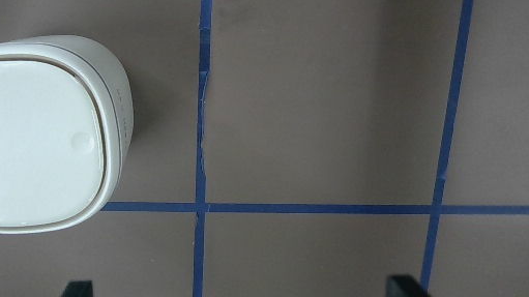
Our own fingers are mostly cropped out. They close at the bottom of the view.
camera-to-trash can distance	318 millimeters.
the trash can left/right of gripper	Left.
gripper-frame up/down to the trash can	26 millimeters up.
